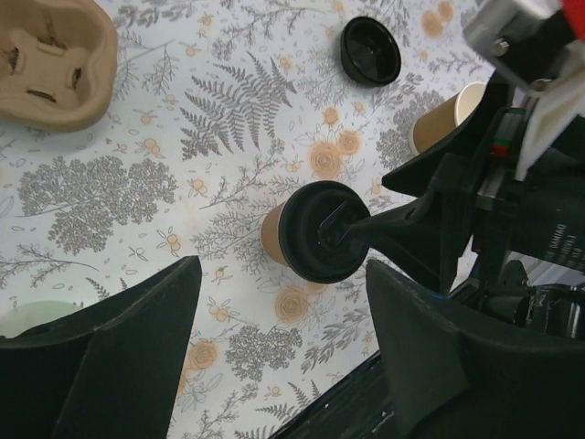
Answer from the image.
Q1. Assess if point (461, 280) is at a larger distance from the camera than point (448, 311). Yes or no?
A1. Yes.

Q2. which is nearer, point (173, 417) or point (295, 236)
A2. Point (295, 236).

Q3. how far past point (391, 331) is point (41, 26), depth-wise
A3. 17.0 centimeters.

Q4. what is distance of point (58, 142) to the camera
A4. 31.9 centimeters.

